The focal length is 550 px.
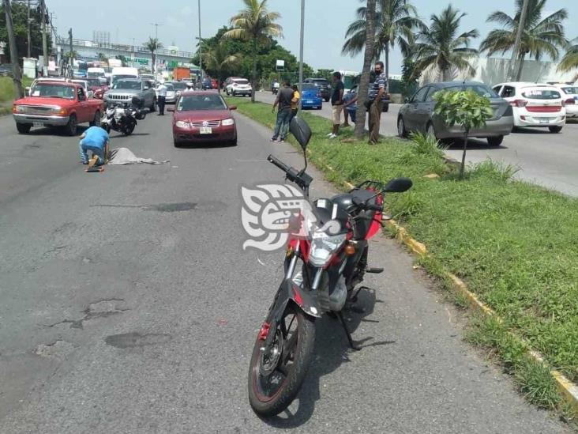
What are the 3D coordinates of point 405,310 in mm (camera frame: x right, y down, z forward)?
(1022, 817, 4855)

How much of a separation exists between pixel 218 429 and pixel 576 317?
8.62ft

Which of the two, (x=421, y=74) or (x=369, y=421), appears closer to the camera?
(x=369, y=421)

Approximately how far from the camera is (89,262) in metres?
5.88

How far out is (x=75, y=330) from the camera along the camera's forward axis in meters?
4.33

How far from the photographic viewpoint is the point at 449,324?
4.57m

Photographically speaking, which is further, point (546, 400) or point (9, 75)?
point (9, 75)

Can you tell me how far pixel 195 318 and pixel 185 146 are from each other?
11981 millimetres

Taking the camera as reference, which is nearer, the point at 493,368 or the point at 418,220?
the point at 493,368

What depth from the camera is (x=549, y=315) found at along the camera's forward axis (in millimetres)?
4141

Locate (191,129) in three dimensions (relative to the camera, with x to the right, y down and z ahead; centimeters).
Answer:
(-267, -240, 1516)

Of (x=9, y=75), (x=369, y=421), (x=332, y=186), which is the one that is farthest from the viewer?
(x=9, y=75)

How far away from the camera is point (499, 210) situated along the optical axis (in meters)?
6.77

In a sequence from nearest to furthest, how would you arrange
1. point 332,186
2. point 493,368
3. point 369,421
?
point 369,421, point 493,368, point 332,186

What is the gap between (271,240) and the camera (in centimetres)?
698

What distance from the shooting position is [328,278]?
3.69 metres

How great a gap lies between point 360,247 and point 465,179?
204 inches

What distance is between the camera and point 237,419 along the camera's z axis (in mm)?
3240

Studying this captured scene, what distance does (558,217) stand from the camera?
20.7 ft

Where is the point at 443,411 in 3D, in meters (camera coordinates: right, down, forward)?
(0.94, 1.18, 3.36)

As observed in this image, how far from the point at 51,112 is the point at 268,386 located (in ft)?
54.0

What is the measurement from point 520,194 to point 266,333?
5.42m

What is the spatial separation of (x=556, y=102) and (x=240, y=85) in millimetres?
36967
